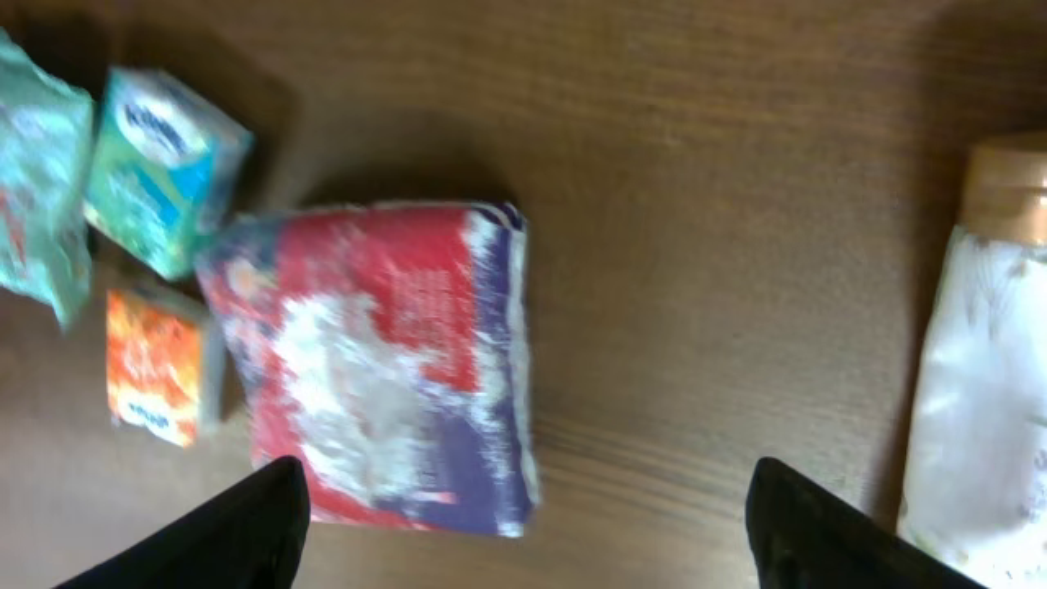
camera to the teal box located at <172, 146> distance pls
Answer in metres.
0.222 metres
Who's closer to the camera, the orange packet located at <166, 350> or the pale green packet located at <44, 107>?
The pale green packet
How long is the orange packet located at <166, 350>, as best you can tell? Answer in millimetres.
80 millimetres
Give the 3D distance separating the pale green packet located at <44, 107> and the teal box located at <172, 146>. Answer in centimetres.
5.4 centimetres
